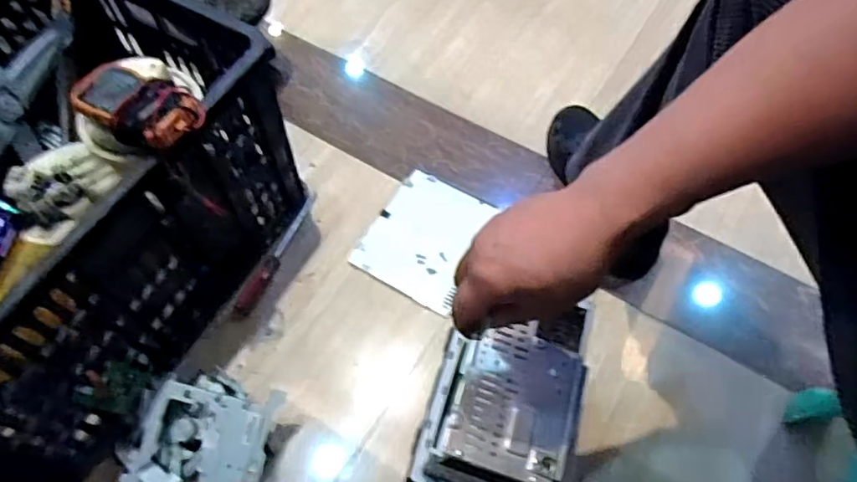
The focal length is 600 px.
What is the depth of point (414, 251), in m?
0.816
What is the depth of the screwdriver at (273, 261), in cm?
80.4
